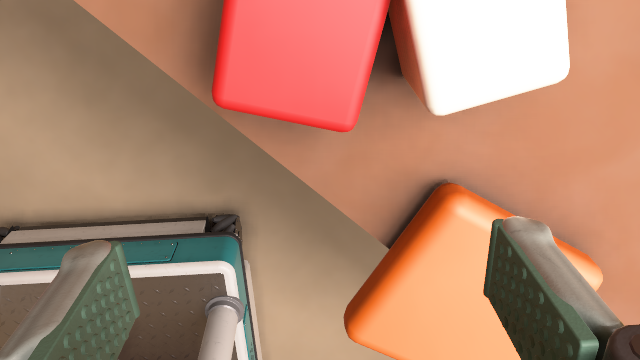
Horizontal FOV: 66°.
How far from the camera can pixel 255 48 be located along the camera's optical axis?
183 millimetres

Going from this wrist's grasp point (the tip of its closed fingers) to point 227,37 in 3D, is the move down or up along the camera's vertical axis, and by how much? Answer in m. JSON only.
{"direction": "up", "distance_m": 0.076}

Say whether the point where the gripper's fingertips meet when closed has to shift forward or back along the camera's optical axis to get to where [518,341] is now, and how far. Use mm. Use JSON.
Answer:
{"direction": "back", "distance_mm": 17}

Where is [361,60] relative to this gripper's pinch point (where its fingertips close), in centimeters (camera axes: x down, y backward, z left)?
(-6.8, -5.2, -1.8)

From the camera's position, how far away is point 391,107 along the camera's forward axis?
0.811 ft

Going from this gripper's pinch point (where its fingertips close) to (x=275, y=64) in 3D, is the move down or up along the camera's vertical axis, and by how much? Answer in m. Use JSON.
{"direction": "up", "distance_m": 0.067}

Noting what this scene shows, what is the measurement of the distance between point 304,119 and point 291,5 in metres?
0.043

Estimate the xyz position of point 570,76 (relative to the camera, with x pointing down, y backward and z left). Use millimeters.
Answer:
(-51, -243, -123)

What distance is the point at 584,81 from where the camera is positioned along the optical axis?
24.4cm

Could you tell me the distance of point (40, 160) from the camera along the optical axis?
41.77 inches

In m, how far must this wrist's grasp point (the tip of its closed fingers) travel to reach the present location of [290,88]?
0.081

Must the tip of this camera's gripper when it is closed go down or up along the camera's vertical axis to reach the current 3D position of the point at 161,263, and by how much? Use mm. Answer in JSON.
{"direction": "down", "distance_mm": 133}

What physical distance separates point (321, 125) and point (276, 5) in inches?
1.92

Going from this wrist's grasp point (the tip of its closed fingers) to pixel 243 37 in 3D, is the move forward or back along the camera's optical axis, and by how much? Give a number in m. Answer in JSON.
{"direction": "forward", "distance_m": 0.046}

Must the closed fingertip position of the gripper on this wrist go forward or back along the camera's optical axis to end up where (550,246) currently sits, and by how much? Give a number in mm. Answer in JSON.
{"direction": "back", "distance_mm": 18}

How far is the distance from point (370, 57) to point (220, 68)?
0.057m

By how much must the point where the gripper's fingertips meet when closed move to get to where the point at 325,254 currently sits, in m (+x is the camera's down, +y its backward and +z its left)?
(0.157, -1.060, -0.016)

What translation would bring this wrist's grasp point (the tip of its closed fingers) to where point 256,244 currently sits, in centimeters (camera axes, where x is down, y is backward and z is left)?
(13.1, -104.1, 14.9)

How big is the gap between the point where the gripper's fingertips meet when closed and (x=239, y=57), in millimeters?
89

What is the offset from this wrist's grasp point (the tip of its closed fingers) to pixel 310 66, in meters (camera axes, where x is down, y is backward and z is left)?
(-0.066, -0.052, 0.001)
